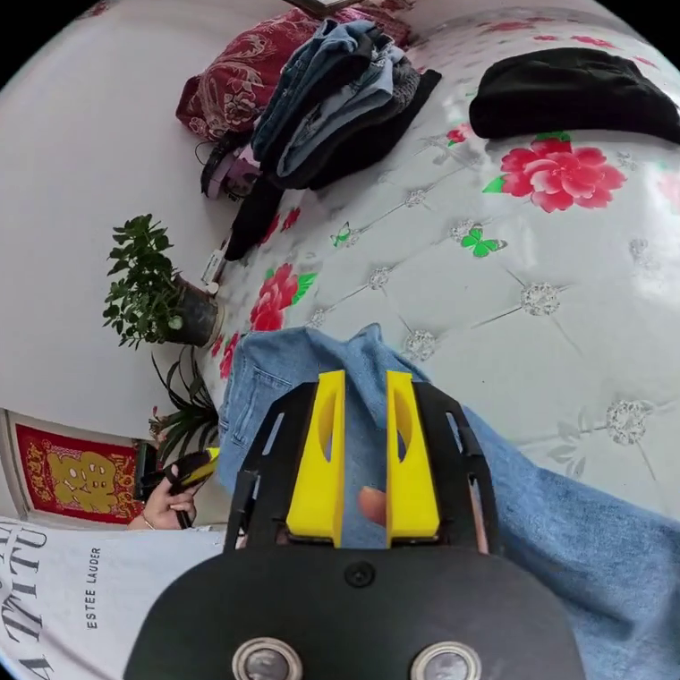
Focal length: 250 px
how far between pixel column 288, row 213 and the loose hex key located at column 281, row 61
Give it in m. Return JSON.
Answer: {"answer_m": null}
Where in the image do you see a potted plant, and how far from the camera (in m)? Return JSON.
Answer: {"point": [148, 290], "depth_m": 0.63}
